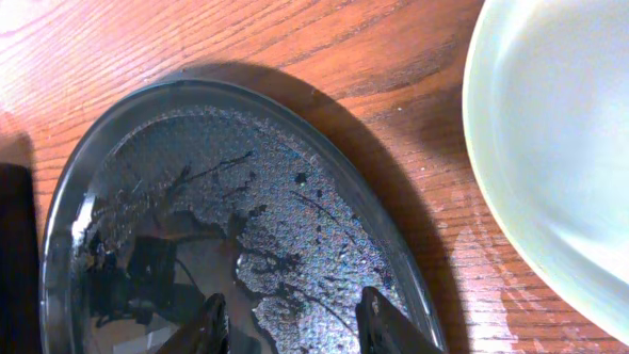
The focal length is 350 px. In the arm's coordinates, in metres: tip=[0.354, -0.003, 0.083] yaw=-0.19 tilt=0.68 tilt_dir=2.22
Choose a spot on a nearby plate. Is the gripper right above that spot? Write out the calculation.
Nearby plate: at (564, 149)
Where the gripper would land: (379, 262)
Error right in the image ~ 0.073 m
Error up in the image ~ 0.052 m
Image right, in the arm's axes = (cos(yaw), sin(yaw)) = (cos(-0.19), sin(-0.19)) = (0.982, -0.189)
Image up, in the arm's axes = (-sin(yaw), cos(yaw)) = (0.189, 0.982)
Move = error right * image right + error up * image up = 0.073 * (0.982, -0.189) + 0.052 * (0.189, 0.982) = (0.082, 0.037) m
New position = tip + move = (0.354, -0.003) + (0.082, 0.037) = (0.436, 0.034) m
Distance to move = sqrt(0.082**2 + 0.037**2) = 0.090 m
Lined up (within 0.02 m)? 0.090 >= 0.02, so no
